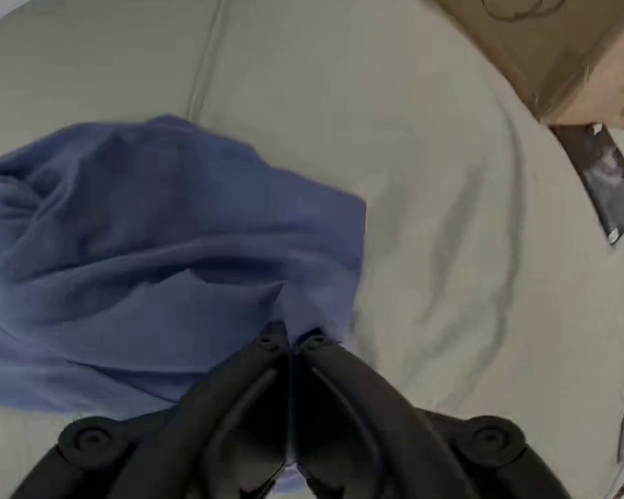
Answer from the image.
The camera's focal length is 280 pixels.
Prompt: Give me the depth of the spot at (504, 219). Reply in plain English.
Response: As far as I can tell, the spot at (504, 219) is 7.6 inches from the camera.

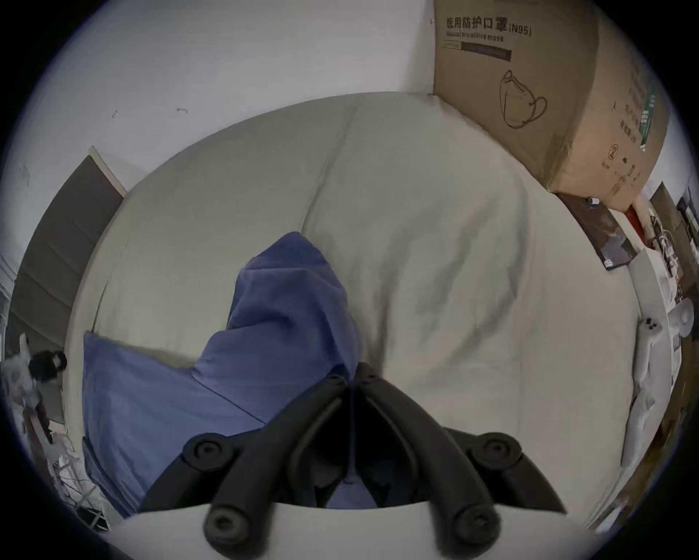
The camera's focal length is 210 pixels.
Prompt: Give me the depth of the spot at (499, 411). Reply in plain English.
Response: As far as I can tell, the spot at (499, 411) is 4.5 inches from the camera.

